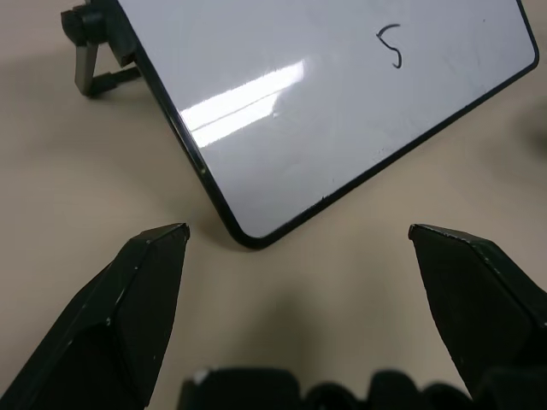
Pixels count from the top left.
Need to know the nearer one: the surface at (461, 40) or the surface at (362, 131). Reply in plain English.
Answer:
It looks like the surface at (362, 131) is nearer.
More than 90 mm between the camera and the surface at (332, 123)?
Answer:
Yes.
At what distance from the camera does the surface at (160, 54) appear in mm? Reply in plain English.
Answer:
I'd say 119 mm.
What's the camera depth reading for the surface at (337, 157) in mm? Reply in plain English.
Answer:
It's about 151 mm away.
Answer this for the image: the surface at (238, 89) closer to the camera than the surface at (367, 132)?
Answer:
Yes.
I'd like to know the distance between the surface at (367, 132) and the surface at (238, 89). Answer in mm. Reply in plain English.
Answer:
About 67 mm.
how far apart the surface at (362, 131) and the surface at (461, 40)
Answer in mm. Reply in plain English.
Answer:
~99 mm
